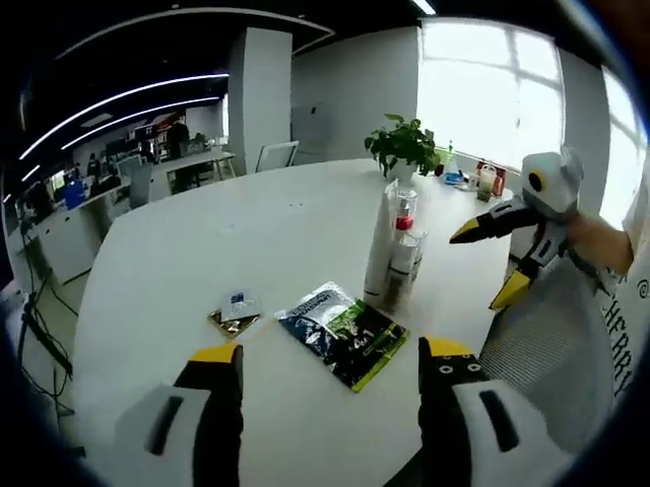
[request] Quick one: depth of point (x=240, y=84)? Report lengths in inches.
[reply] 79.6 inches
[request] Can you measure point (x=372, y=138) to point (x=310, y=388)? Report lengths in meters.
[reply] 1.063 meters
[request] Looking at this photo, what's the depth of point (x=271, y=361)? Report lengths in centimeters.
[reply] 22.9 centimeters
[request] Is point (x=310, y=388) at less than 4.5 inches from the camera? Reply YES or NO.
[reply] NO
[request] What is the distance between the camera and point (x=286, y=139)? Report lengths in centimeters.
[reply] 285.2 centimeters
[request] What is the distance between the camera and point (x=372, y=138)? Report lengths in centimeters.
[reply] 97.6 centimeters
